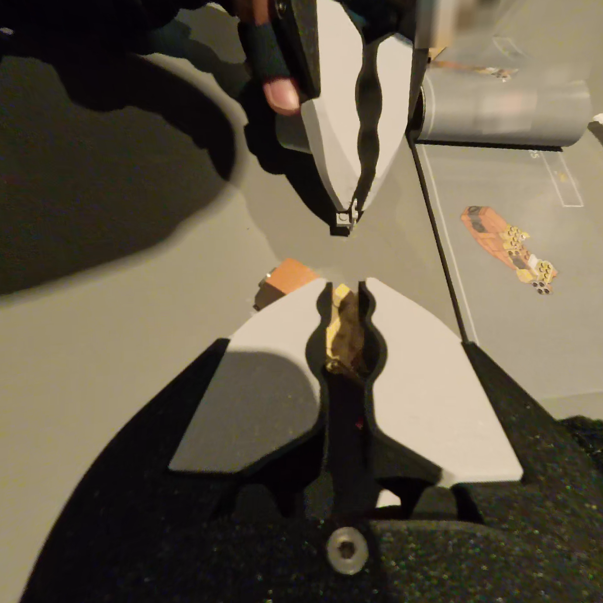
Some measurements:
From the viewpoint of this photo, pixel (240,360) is 91 millimetres away.
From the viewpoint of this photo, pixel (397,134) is 193 millimetres away.
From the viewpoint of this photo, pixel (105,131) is 235 millimetres away.
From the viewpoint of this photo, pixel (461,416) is 70 millimetres away.
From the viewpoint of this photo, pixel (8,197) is 211 millimetres away.
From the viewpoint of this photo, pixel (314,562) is 48 millimetres away.
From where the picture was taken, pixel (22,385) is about 170 millimetres away.
